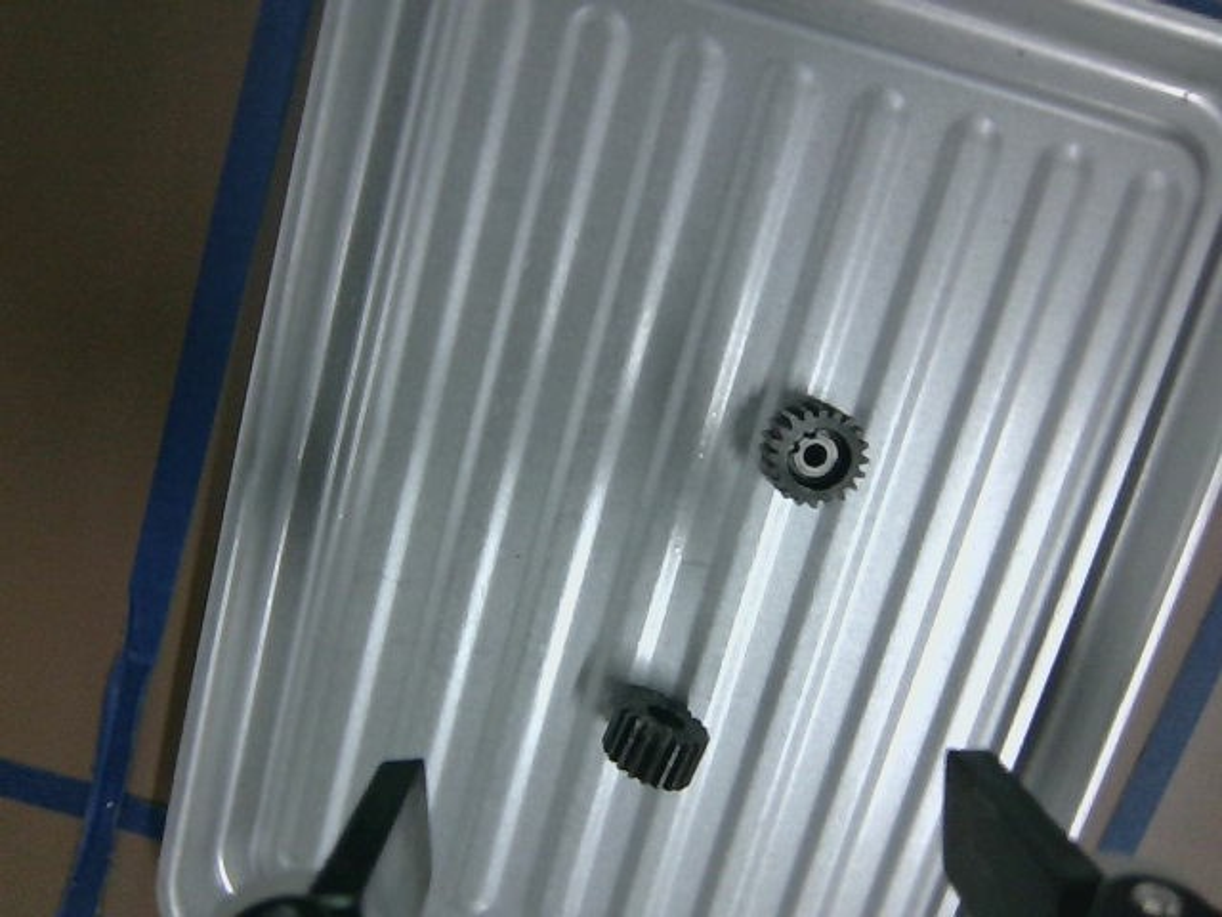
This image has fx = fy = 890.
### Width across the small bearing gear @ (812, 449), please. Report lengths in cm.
2.1 centimetres

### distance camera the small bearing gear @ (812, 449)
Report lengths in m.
About 0.189 metres.

